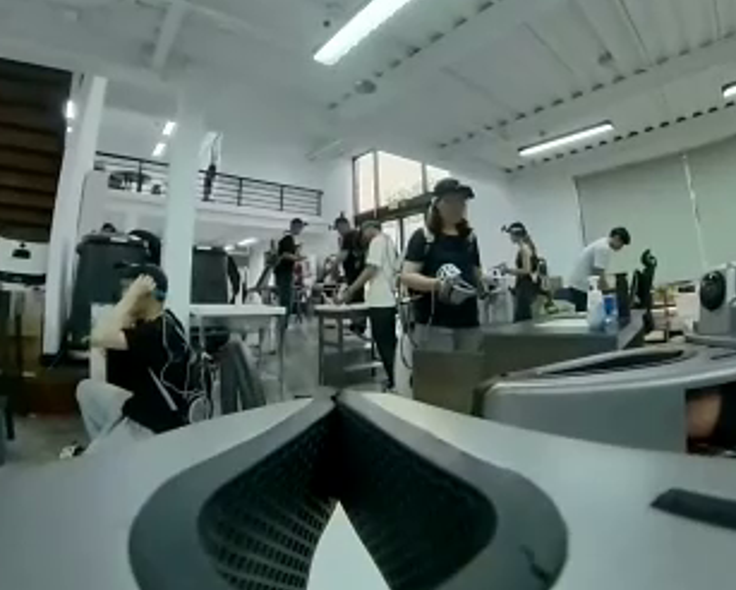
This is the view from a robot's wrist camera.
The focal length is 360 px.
The camera sees the point at [435, 46] at a depth of 2.4 metres.
The camera sees the point at [358, 34] at a depth of 1.9 metres.
The camera sees the point at [619, 289] at a depth of 1.3 metres.
The camera sees the point at [655, 130] at a depth of 3.9 metres.
The camera sees the point at [531, 94] at a depth of 3.3 metres.
The camera sees the point at [660, 135] at a depth of 3.9 metres.
The vector from the point at [660, 135] to the point at [435, 46] has a length of 3.8 metres.
The distance between the lens and the point at [411, 188] is 4.6 metres.
